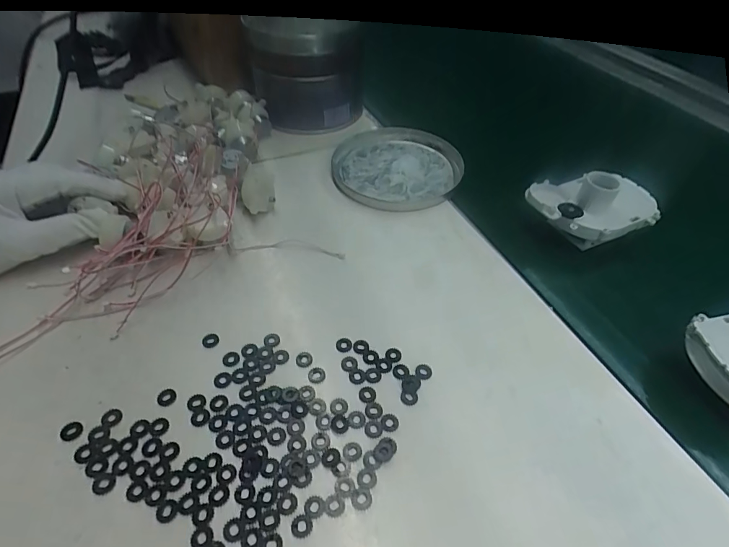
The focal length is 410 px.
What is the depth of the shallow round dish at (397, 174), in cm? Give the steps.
Edges: (331, 169), (464, 169)
Physical size ≈ 13.8 cm
Apparent size = 464 - 331 = 133 px
Depth = focal length × physical size / apparent size = 410 × 13.8 / 133 = 42.5 cm
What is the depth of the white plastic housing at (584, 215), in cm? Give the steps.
Edges: (525, 192), (660, 217)
Physical size ≈ 11.5 cm
Apparent size = √((660 - 525)² + (217 - 192)²) = 137 px
Depth = focal length × physical size / apparent size = 410 × 11.5 / 137 = 34.4 cm
